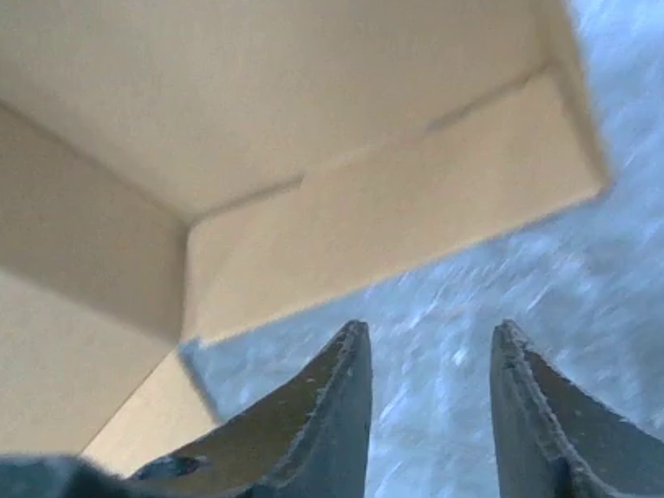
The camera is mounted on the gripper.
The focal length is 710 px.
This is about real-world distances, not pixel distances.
Calculate the distance from the spot at [370, 269] to the spot at [546, 17]. Round it. Say it as you would aloud.
Answer: Twelve centimetres.
Distance of the spot at [508, 34] from the lens? Round it. Say it as you would aloud.
Answer: Twenty-six centimetres.
The spot at [546, 17] is how far from the camera? Round it. Say it as you would aloud.
Answer: Twenty-five centimetres.
Depth estimate for the spot at [370, 269], please. Round it. Say it as you would aloud.
Answer: Twenty-eight centimetres.
